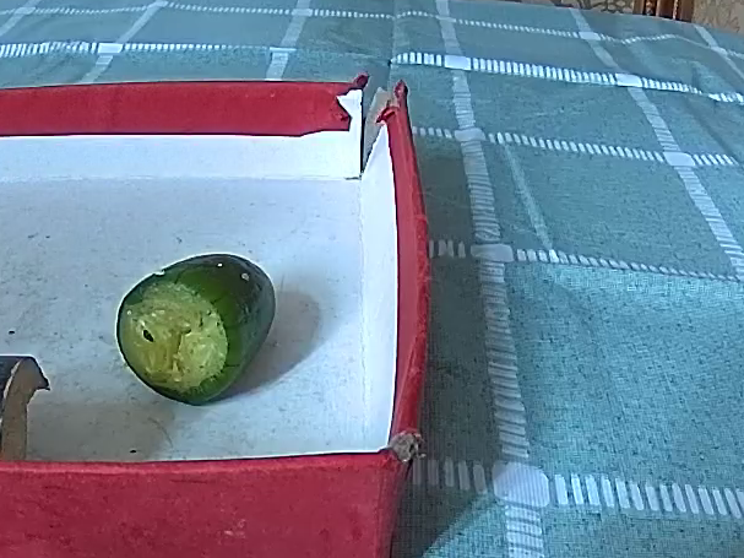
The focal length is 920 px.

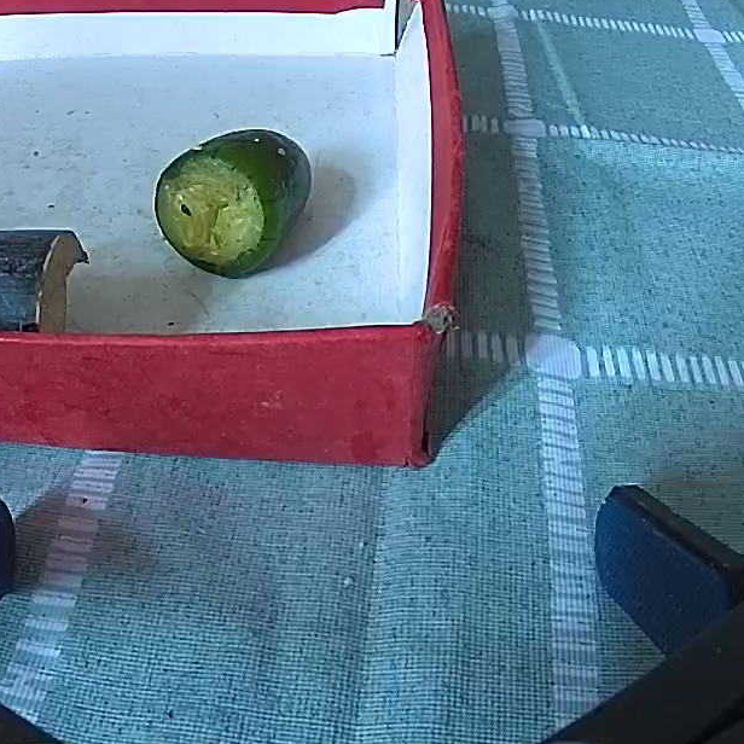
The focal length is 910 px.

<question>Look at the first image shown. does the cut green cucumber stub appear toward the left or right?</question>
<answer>Left</answer>
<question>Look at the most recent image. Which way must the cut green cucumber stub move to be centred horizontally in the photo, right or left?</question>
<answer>Right</answer>
